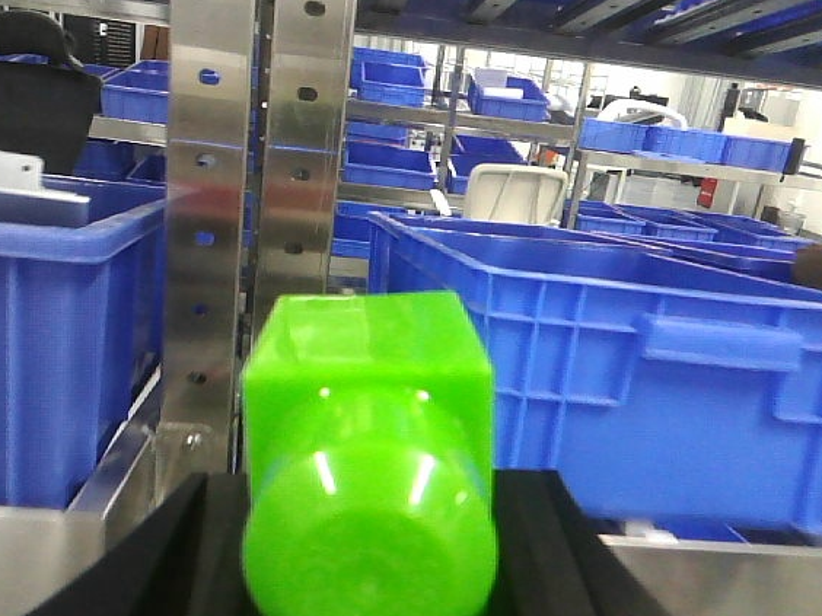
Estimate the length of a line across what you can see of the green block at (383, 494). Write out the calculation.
Physical span: about 2.9 cm
Edges: (252, 494), (490, 494)
Span in pixels = 490 - 252 = 238 px
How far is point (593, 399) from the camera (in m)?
0.480
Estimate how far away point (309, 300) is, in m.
0.116
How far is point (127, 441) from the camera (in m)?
0.444
